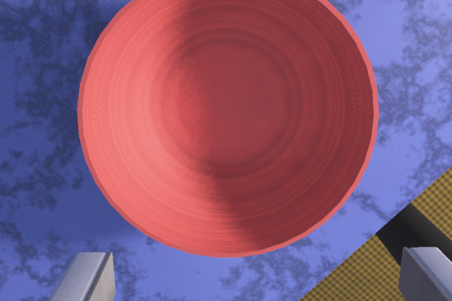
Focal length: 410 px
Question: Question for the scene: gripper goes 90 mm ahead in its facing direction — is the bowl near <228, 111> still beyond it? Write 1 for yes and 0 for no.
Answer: 1

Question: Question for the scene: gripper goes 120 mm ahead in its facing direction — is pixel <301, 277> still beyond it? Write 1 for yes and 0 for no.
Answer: 1

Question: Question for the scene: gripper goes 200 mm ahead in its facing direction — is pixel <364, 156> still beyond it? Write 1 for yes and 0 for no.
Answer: 0

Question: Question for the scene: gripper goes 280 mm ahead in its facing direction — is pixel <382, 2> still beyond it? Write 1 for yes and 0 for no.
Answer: 0

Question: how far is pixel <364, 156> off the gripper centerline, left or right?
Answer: Roughly 8.0 cm right for pixel <364, 156>.

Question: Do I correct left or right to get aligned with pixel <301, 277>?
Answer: Hmm, right.

